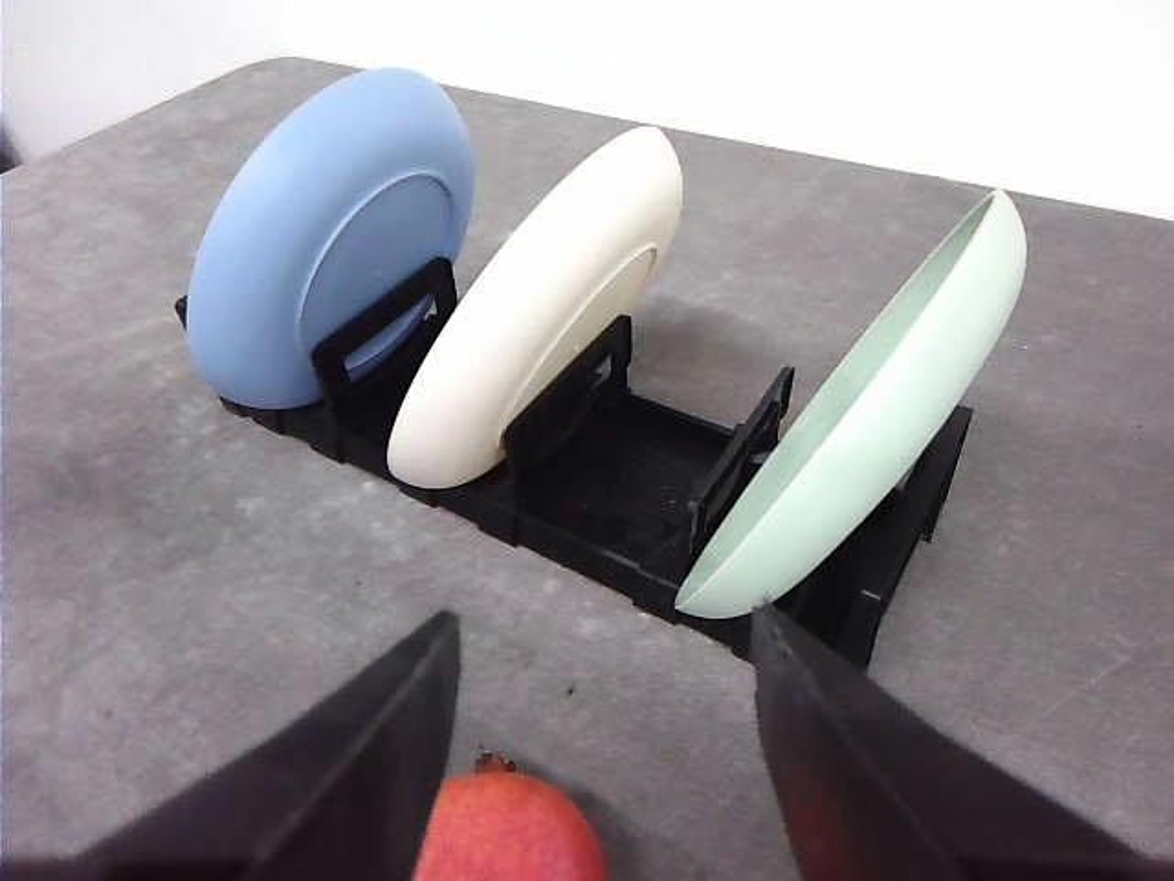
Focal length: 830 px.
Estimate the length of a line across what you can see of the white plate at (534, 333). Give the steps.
Actual span ≈ 18.5 cm
Edge pixels: (395, 475), (675, 154)
Span in pixels = √((675 − 395)² + (475 − 154)²) = 426 px
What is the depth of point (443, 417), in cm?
33.4
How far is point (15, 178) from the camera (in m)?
0.779
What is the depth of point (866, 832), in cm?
8.2
